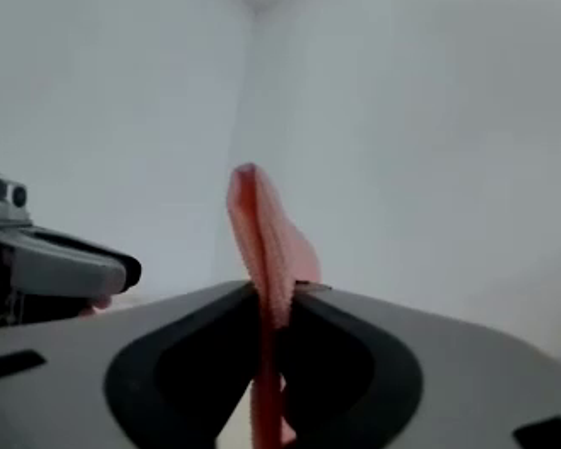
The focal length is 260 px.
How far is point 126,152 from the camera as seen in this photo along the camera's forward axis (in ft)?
1.897

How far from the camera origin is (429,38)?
0.525 metres

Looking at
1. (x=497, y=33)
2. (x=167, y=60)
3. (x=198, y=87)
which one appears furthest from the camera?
(x=198, y=87)

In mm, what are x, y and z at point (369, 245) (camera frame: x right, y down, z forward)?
(211, 55, 608)

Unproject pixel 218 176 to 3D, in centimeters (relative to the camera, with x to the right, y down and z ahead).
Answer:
(-21.1, -15.9, 84.2)

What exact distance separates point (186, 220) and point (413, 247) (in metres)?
0.620

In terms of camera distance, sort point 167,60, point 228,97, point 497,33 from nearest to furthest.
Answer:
point 497,33
point 167,60
point 228,97

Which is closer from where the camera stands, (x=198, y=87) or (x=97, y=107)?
(x=97, y=107)

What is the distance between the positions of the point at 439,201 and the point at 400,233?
0.114 m

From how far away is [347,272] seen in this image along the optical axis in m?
0.629

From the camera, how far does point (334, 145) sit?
2.194ft

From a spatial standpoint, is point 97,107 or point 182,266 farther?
point 182,266

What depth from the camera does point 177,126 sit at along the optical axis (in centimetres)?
68.9

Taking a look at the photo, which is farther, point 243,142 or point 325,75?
point 243,142

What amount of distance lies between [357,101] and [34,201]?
0.835 metres

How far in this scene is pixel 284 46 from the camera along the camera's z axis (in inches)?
30.84

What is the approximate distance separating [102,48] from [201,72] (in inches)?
13.12

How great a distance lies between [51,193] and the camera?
449 mm

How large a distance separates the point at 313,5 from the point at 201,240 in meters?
0.944

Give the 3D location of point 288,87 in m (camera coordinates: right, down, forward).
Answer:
(0.028, -0.448, 0.762)

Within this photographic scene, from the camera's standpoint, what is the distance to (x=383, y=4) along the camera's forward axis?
0.588m

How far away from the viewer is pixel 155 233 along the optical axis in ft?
2.225

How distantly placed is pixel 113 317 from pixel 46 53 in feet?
2.249
